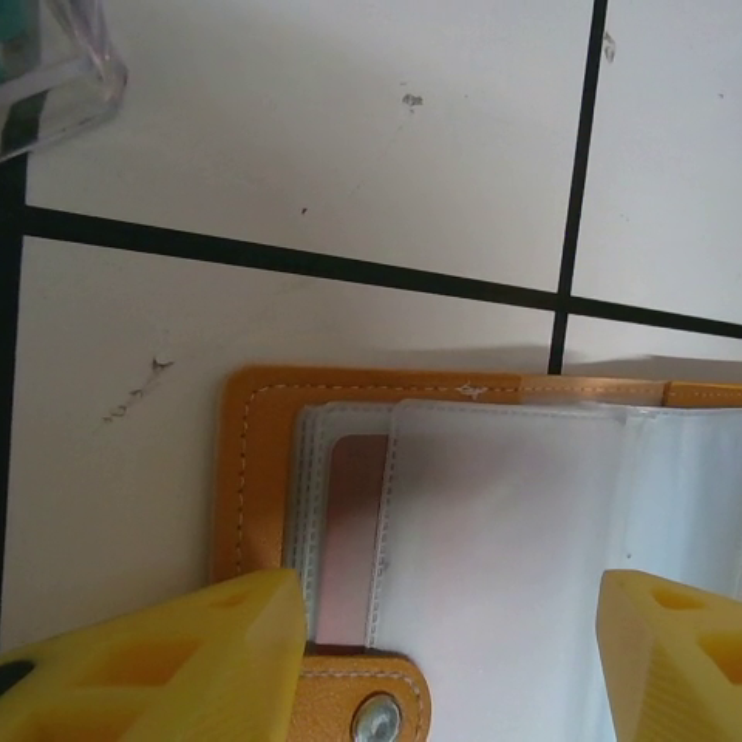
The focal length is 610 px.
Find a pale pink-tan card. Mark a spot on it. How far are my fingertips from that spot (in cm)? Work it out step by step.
Where the fingertips would meet: at (451, 597), depth: about 9.4 cm
Pale pink-tan card: at (350, 534), depth: about 10.2 cm
Ahead = object depth - fingertip depth = 10.2 - 9.4 = 0.8 cm
Right of the fingertips: about -1.7 cm
Down from the fingertips: about -0.8 cm
Straight-line distance = sqrt(ahead^2 + right^2 + down^2) = sqrt(0.8^2 + (-1.7)^2 + (-0.8)^2) = 2.0 cm
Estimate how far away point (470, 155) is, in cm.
11.6
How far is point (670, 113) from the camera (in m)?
0.143
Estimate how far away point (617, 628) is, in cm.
8.4
